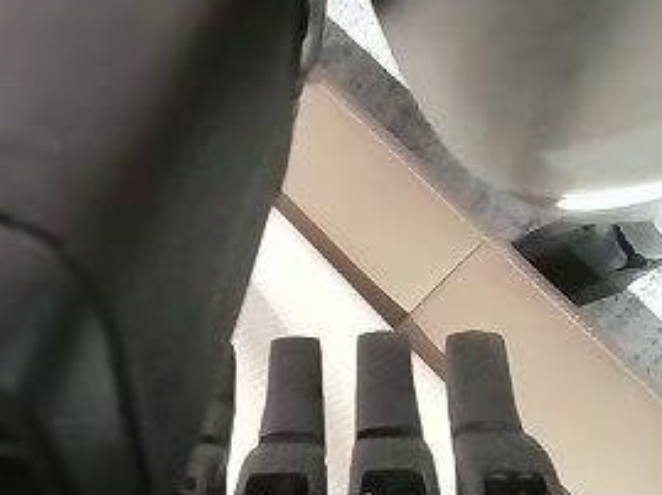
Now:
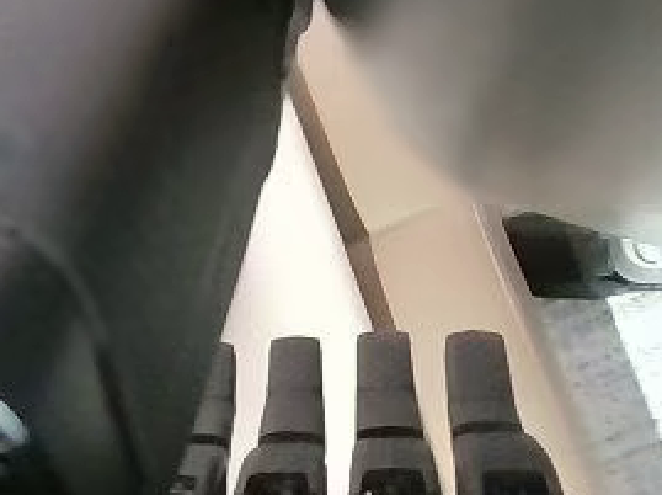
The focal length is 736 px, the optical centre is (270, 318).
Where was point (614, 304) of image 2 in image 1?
[636, 290]
